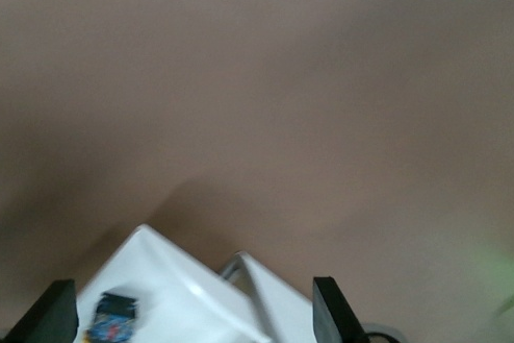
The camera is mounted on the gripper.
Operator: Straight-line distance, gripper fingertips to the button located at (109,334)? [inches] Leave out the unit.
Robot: 9.9
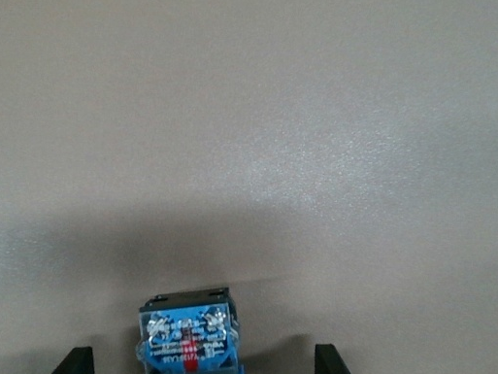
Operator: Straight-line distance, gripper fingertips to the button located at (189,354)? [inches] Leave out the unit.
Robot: 1.2
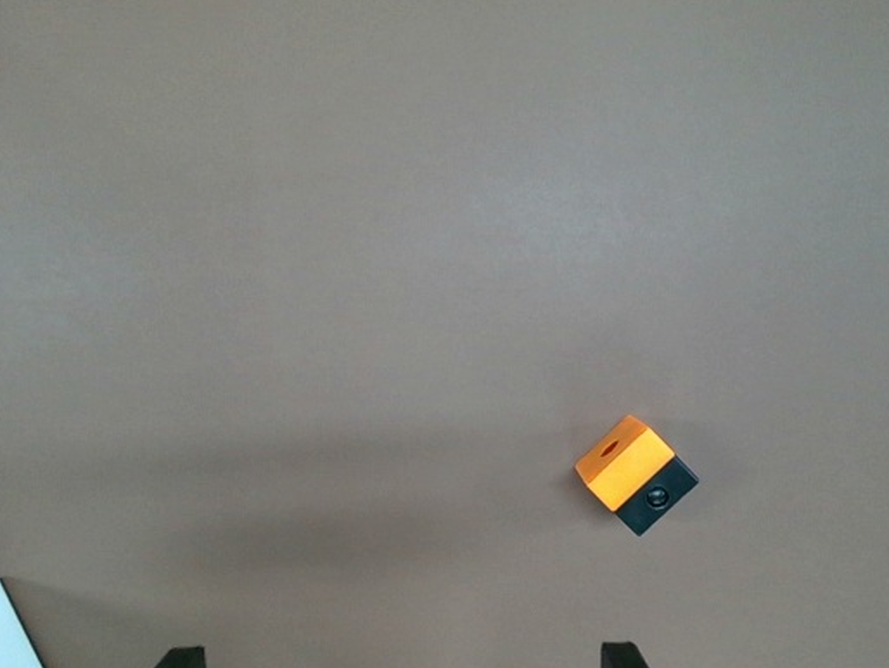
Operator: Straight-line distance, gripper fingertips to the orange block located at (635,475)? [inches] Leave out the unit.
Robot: 16.9
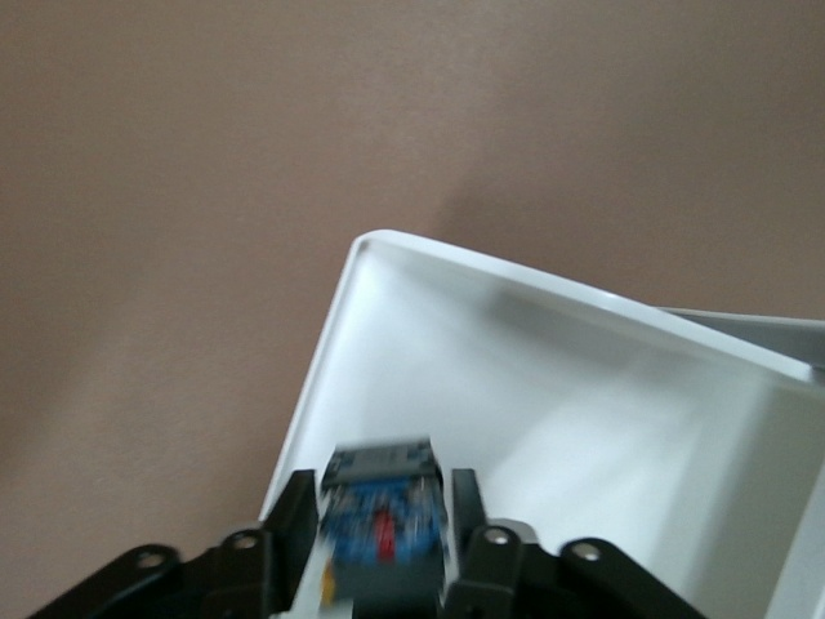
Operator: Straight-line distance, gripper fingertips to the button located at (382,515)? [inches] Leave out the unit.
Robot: 1.1
